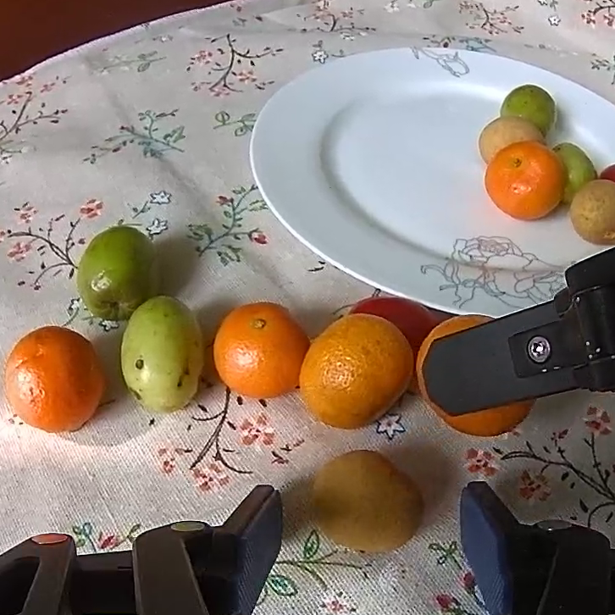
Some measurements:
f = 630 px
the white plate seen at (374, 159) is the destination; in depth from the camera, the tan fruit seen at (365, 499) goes farther
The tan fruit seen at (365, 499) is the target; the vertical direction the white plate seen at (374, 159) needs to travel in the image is down.
